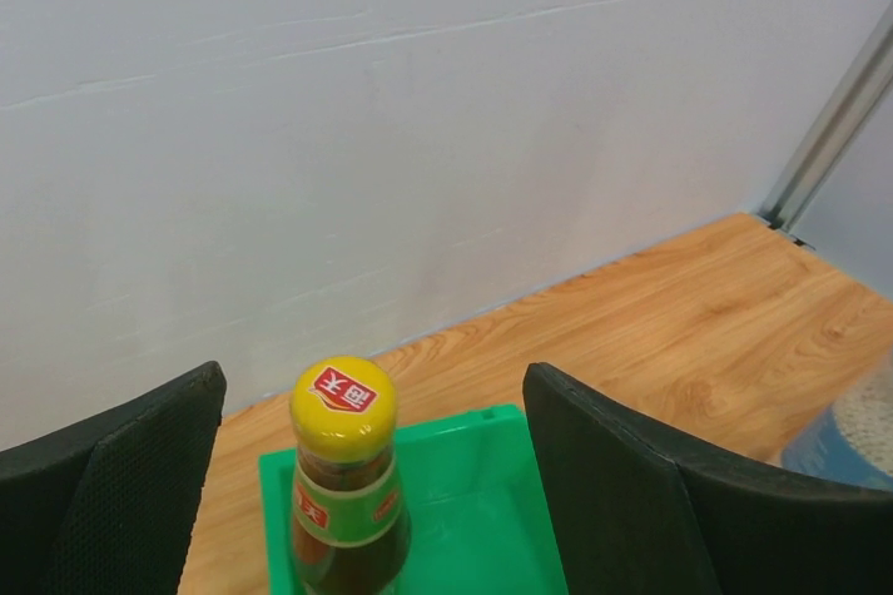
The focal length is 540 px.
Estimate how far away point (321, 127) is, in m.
0.274
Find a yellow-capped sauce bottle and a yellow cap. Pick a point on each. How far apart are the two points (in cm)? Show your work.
Yellow-capped sauce bottle: pixel (348, 510), depth ≈ 18.1 cm
Yellow cap: pixel (341, 403), depth ≈ 16.1 cm
Gap in the image plane ≈ 4.0 cm
Depth gap = 18.1 − 16.1 = 2.0 cm
Distance = √(gap in the image plane² + depth gap²) = √(4.0² + 2.0²) = 4.5 cm
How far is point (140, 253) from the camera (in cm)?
27.0
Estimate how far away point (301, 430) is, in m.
0.160
